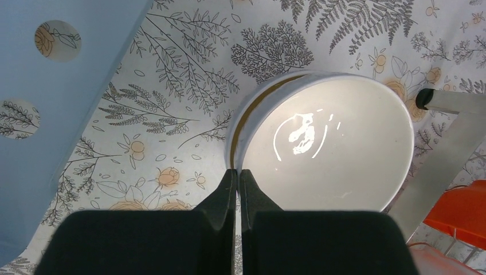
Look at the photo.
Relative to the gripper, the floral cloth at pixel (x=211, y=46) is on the left.
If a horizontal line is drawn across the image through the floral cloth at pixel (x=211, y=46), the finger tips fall below it.
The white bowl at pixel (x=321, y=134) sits 8 centimetres from the gripper's fingertips.
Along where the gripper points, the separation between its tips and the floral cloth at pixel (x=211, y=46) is 11 centimetres.
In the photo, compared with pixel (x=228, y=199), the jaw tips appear higher.
